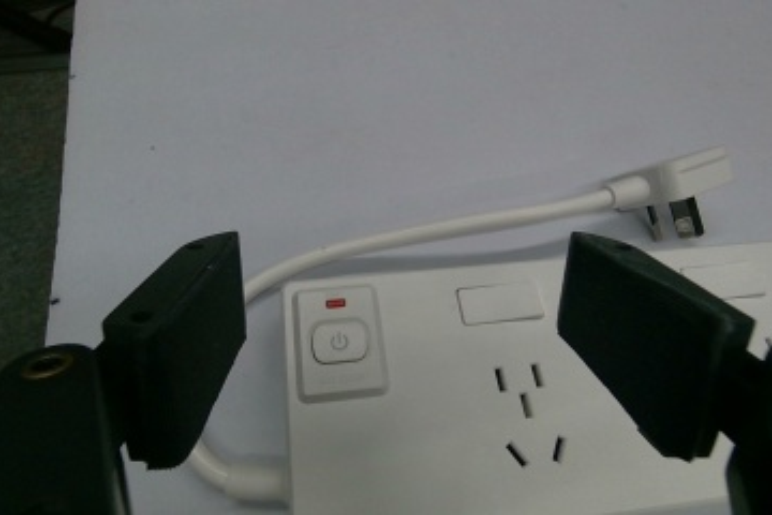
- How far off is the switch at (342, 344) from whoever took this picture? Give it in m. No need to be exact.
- 0.16 m
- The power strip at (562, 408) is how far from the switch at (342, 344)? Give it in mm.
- 75 mm
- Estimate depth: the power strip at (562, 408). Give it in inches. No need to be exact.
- 6 in
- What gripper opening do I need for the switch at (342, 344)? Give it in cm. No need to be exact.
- 2 cm
